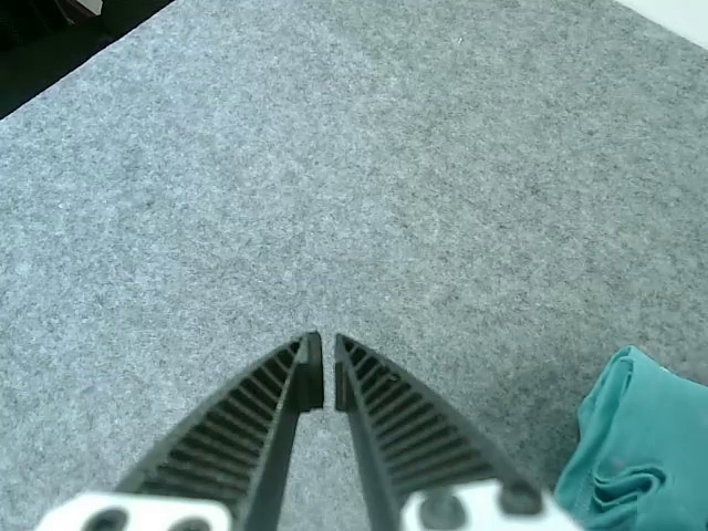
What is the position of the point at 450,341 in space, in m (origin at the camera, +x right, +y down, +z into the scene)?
(0.057, 0.044, 0.292)

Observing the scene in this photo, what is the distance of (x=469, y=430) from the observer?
9.2 cm

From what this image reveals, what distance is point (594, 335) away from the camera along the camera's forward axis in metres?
0.293

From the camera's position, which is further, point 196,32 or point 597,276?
point 196,32

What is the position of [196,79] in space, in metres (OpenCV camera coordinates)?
(-0.115, -0.137, 0.368)

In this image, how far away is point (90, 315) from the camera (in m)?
0.298

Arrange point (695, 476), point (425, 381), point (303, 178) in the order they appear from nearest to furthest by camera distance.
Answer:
point (695, 476) < point (425, 381) < point (303, 178)

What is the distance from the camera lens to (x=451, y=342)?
29.2cm

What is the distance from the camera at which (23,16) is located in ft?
3.369

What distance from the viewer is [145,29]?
386 mm

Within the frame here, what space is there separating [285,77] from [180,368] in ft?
0.720

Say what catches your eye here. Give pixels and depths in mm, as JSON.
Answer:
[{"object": "teal shirt", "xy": [647, 444], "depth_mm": 237}]

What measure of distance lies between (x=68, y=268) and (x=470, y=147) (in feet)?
0.895

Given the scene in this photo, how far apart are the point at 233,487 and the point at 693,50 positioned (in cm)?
45.2

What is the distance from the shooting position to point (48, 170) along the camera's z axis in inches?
13.24

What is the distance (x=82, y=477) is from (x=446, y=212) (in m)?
0.258

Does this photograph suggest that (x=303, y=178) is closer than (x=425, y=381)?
No

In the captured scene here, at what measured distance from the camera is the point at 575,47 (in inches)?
14.94
